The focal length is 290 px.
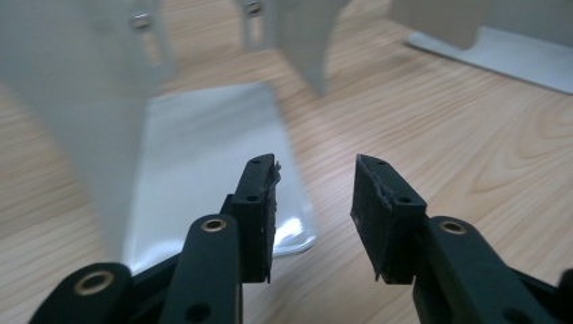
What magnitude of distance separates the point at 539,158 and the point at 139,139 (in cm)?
23.7

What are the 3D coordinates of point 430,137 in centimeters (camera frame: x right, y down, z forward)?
(8.9, -1.6, 18.2)

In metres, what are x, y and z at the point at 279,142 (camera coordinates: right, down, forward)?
(-0.005, -0.012, 0.178)

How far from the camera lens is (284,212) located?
0.144 m

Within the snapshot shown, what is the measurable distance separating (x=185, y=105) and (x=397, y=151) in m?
0.142

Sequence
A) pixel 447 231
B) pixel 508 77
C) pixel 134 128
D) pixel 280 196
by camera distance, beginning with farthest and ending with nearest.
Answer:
1. pixel 508 77
2. pixel 134 128
3. pixel 280 196
4. pixel 447 231

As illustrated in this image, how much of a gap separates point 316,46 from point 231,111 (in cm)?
7.1

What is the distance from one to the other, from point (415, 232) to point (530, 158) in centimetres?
14.8

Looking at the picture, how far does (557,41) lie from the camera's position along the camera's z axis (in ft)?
0.890

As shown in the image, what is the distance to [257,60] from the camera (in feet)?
0.804

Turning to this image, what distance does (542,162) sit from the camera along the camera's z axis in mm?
168

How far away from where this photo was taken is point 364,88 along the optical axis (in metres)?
0.219

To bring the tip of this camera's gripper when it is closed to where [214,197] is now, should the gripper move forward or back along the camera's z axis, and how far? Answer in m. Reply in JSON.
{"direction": "forward", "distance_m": 0.036}

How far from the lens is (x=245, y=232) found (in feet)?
0.246

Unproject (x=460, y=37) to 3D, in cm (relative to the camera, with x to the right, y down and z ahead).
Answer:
(15.5, -11.2, 26.0)

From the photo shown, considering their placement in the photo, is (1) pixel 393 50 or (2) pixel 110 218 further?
(1) pixel 393 50

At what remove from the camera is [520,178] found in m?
0.160

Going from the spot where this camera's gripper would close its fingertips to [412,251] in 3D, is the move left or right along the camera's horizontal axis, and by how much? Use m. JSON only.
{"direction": "right", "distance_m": 0.023}

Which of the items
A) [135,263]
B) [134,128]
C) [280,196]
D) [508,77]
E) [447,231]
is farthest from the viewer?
[508,77]

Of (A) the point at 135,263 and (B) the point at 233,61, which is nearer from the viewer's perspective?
(A) the point at 135,263

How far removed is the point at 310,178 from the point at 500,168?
10.9 centimetres

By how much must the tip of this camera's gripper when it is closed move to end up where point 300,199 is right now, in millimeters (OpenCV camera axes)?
(-3, 11, 36)

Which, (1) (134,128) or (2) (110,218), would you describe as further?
(1) (134,128)

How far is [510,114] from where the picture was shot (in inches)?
7.85

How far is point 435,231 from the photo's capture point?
67 millimetres

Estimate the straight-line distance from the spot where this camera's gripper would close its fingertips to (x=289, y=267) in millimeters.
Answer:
40
